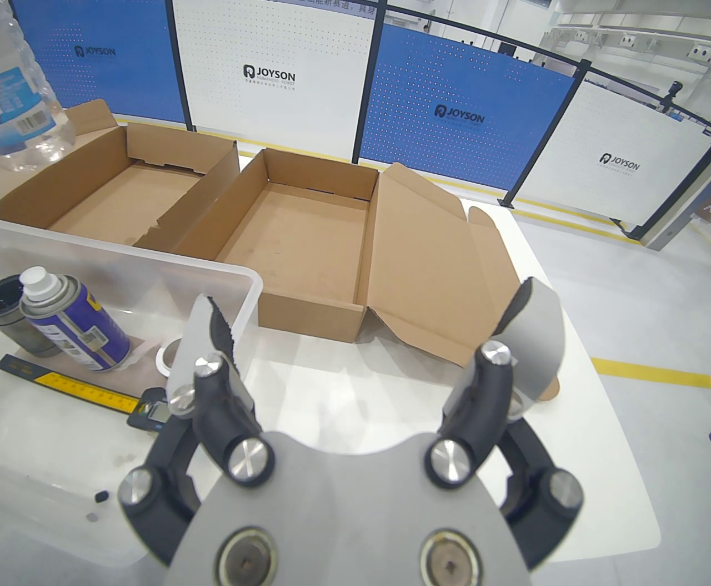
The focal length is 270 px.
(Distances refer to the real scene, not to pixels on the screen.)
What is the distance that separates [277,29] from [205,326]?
2482 mm

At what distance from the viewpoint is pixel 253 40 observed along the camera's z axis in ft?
5.94

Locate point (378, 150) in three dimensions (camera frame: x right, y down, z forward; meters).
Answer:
(0.207, -1.137, 2.287)

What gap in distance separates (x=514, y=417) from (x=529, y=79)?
8.320ft

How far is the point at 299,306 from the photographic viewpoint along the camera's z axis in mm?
270

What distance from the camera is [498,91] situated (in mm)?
1853

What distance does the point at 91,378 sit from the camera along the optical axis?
0.23 meters

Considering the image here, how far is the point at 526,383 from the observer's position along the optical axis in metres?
0.07

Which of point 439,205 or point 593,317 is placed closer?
point 439,205

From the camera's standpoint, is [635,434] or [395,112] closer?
[635,434]

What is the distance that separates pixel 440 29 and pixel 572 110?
3.724 ft

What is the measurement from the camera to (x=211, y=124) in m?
2.27

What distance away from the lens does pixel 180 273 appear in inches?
9.36

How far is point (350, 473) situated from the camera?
2.12 inches

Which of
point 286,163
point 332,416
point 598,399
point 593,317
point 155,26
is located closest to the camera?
point 332,416

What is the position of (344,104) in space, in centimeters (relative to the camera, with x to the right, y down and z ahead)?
(-8.5, -139.9, 205.9)

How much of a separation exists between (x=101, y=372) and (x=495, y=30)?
131.65 inches

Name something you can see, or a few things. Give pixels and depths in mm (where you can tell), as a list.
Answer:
- caliper [84, 390]: 221 mm
- dark cylinder [17, 317]
- tape roll [167, 356]
- blue spray can [72, 322]: 190 mm
